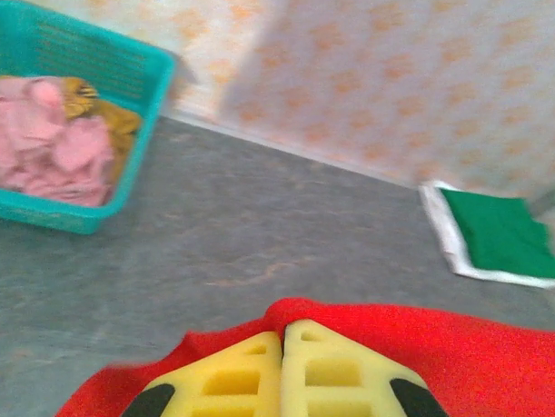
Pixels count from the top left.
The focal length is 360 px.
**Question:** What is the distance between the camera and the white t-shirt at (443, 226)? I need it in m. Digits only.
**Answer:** 0.749

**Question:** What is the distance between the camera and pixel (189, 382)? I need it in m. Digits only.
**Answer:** 0.064

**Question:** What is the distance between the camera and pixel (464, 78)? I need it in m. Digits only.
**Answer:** 0.644

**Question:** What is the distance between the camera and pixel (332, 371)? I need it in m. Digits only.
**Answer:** 0.071

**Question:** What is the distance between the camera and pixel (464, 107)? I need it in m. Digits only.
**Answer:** 0.691

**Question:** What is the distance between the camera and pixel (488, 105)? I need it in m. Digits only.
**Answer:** 0.687

